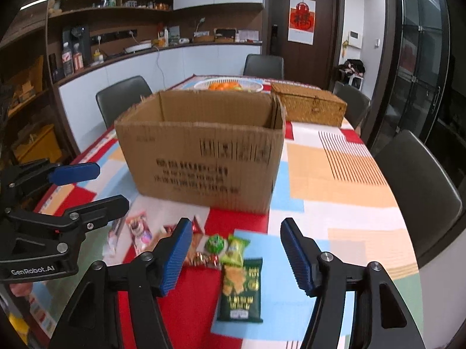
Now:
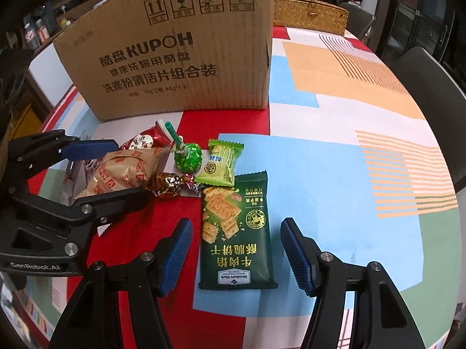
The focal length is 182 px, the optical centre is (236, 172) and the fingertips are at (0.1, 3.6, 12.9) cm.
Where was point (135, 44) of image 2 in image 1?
[187, 162]
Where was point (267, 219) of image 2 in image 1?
[260, 285]
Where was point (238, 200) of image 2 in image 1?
[244, 273]
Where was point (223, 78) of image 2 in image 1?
[242, 196]
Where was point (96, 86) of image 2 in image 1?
[146, 172]
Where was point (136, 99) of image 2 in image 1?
[178, 192]
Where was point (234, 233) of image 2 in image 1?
[241, 291]
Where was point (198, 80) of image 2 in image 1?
[225, 194]
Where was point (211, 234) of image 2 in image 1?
[228, 291]
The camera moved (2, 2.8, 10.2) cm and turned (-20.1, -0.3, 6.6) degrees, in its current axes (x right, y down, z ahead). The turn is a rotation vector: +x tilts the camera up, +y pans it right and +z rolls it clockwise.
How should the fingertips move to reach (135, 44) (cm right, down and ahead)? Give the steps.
In image 1: (187, 162)
Lens distortion: too large to triangulate
Depth: about 10.9 cm
Right of the camera: about -8.7 cm
Down from the camera: about -11.1 cm
From the fingertips = (right, down, depth) - fingertips = (-8.7, -11.1, 10.9) - (0.1, 3.6, 12.9) = (-8.8, -14.7, -2.0) cm
Would the fingertips close on that exact spot? no
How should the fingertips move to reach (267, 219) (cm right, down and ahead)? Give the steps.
In image 1: (260, 285)
Lens distortion: too large to triangulate
Depth: about 12.1 cm
Right of the camera = (x - centre x) * depth / focal length = (267 - 236) * 12.1 / 182 = 2.1 cm
Down from the camera = (y - centre y) * depth / focal length = (219 - 172) * 12.1 / 182 = 3.1 cm
From the fingertips = (right, down, depth) - fingertips = (2.1, 3.1, 12.1) - (0.1, 3.6, 12.9) = (2.0, -0.5, -0.8) cm
Would the fingertips close on that exact spot? maybe
